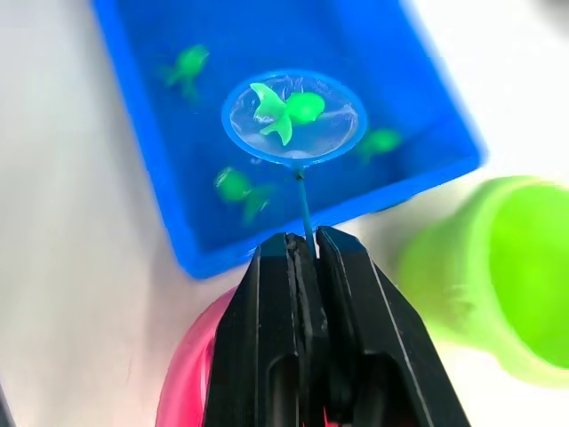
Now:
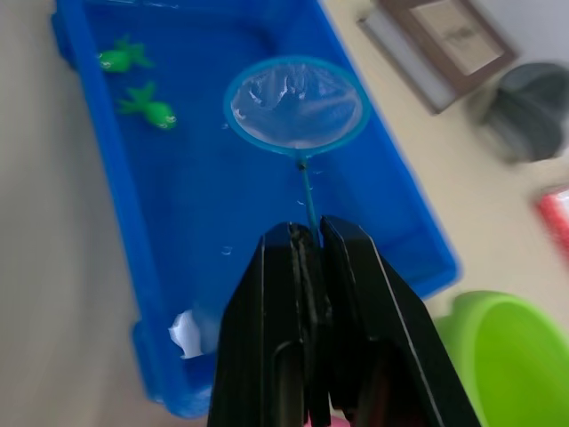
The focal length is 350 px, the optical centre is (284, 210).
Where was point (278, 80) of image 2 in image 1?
moved
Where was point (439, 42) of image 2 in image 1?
out of view
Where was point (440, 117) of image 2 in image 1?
out of view
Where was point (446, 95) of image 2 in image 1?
out of view
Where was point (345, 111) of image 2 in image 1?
moved
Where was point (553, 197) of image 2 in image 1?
out of view
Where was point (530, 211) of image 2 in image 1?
out of view
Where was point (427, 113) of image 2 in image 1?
out of view
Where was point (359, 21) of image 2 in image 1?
out of view
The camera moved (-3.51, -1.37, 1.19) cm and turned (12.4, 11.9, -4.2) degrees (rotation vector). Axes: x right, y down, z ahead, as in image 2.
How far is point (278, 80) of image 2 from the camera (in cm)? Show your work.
Match in image 1: it moved, so can't triangulate
Depth: about 18.7 cm
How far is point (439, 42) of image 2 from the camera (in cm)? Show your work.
Match in image 1: out of view, so can't triangulate
Depth: about 45.5 cm
